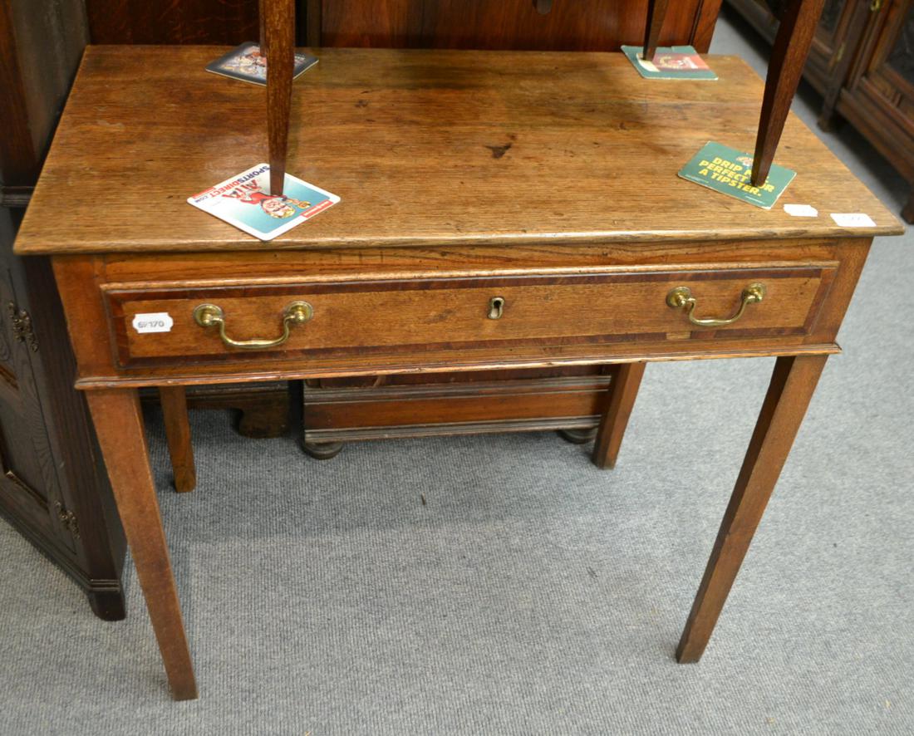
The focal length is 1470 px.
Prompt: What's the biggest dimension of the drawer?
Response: 0.66m

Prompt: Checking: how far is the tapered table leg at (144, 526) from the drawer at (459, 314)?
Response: 0.39m

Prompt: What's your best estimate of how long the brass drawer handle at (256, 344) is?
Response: 0.10m

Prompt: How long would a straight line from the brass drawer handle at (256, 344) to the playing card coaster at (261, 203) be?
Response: 0.13m

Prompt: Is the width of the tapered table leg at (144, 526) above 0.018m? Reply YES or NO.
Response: YES

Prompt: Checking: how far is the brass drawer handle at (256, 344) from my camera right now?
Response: 1.34m

